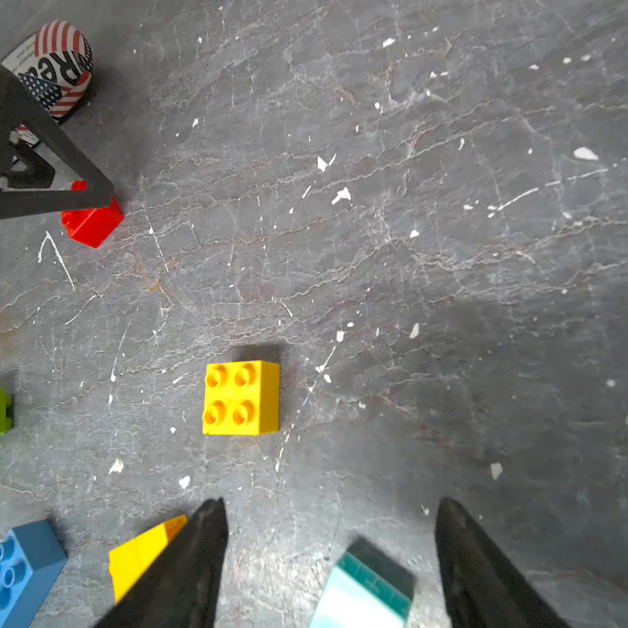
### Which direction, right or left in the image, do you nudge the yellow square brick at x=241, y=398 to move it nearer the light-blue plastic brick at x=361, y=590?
right

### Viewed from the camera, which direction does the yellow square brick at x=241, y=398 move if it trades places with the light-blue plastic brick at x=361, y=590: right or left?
right

